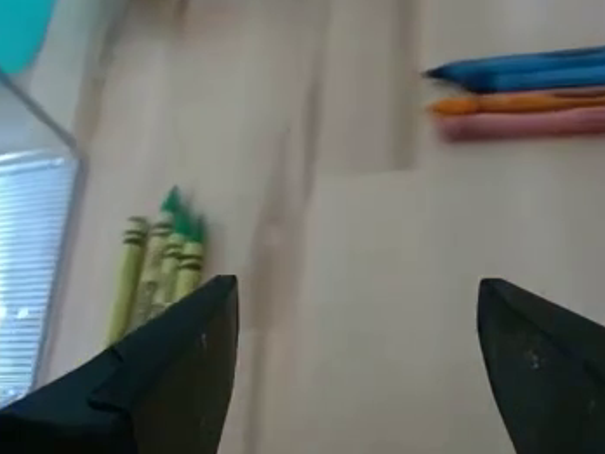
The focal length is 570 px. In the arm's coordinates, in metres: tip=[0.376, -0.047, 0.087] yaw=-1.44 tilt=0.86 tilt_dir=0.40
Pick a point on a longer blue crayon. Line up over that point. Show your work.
Longer blue crayon: at (472, 73)
Spot straight below the gripper: (425, 381)
Error right in the picture ≈ 0.031 m
Error up in the picture ≈ 0.114 m
Picture right, in the arm's axes = (cos(yaw), sin(yaw)) = (cos(-1.44), sin(-1.44)) = (0.130, -0.991)
Picture up, in the arm's axes = (-sin(yaw), cos(yaw)) = (0.991, 0.130)
Move = error right × picture right + error up × picture up = 0.031 × (0.130, -0.991) + 0.114 × (0.991, 0.130) = (0.117, -0.016) m
Target = tip + move = (0.376, -0.047) + (0.117, -0.016) = (0.493, -0.063) m
Distance to move = √(0.117² + (-0.016)²) = 0.118 m
Lined up to begin with (within 0.02 m)? 0.118 ≥ 0.02, so no
